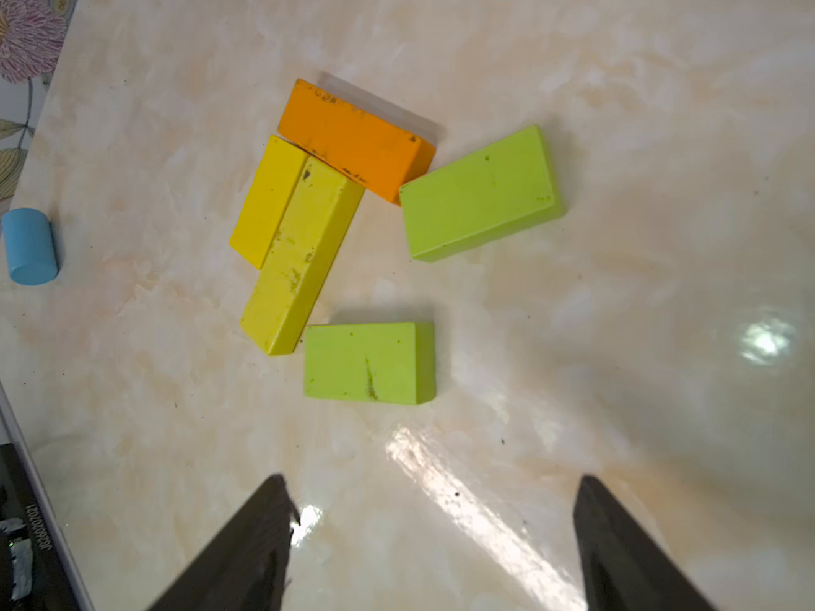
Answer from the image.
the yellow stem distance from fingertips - 13.6 centimeters
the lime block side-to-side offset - left by 3.1 centimeters
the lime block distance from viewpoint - 17.2 centimeters
